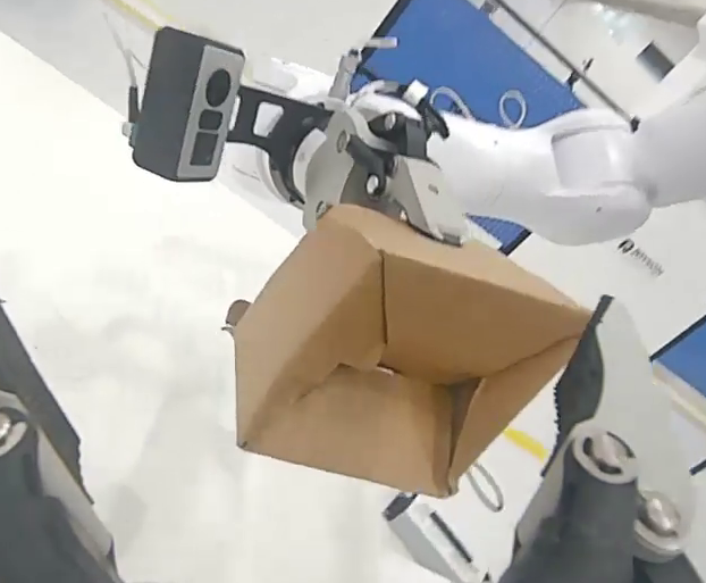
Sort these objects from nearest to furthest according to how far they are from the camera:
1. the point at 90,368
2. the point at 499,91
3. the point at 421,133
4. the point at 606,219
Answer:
the point at 421,133 < the point at 90,368 < the point at 606,219 < the point at 499,91

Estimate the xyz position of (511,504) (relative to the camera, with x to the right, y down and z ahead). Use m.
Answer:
(0.507, 0.680, 1.785)

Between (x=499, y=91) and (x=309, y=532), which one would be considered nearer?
(x=309, y=532)

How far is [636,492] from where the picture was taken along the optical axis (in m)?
0.08

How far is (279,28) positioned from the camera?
2734 millimetres

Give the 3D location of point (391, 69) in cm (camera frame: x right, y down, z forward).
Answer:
(20.3, -117.6, 286.9)

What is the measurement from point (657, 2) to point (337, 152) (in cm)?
791.4

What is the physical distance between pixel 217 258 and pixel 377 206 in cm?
35.4

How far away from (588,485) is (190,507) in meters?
0.33

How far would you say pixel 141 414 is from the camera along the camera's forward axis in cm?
37.3

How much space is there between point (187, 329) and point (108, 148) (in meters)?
0.25

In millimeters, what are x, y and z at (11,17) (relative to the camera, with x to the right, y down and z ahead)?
(-1248, -1004, 1837)

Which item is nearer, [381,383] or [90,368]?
[381,383]

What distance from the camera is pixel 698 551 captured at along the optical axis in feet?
1.24

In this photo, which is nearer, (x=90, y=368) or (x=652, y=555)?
(x=652, y=555)

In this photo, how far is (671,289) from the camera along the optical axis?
12.087 feet

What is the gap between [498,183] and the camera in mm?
438

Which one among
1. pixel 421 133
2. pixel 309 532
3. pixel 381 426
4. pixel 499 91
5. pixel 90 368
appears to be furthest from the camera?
pixel 499 91

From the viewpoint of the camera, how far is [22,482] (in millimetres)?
70

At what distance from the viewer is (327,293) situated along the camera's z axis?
0.573 ft

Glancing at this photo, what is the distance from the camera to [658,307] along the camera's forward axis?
3.77 m

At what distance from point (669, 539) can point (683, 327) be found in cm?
429.4

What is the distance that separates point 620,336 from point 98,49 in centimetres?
250.5
